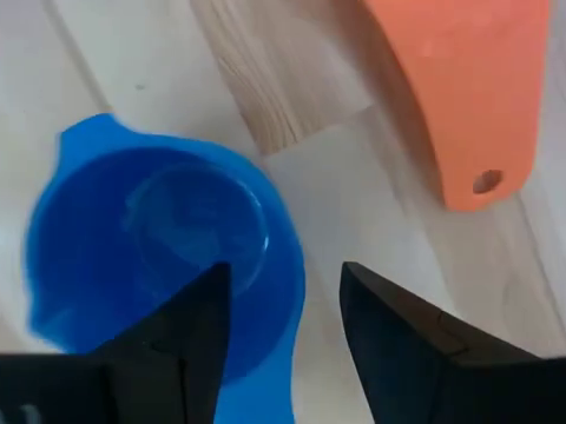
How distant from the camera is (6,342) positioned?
0.165 meters

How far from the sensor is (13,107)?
13.9 cm

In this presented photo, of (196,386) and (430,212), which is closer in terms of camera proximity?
(196,386)

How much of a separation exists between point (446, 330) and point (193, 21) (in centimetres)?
12.3

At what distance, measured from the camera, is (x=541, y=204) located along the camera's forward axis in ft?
0.477

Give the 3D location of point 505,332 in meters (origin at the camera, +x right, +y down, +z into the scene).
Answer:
(0.088, 0.048, 0.158)

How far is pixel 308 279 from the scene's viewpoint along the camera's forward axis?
15.4 cm

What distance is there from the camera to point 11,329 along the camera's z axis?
164 millimetres

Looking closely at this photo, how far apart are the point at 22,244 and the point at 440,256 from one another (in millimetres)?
172

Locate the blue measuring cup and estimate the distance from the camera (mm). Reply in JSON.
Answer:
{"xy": [153, 271], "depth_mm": 149}

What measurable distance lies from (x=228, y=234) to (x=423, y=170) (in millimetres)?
76

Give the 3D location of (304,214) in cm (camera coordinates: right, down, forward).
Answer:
(0.8, 0.1, 14.8)

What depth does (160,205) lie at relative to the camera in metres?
0.145

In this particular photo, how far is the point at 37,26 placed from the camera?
13.2cm

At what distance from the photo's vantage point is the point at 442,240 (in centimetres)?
14.9

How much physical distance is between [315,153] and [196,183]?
0.046 m

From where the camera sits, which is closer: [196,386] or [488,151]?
[196,386]
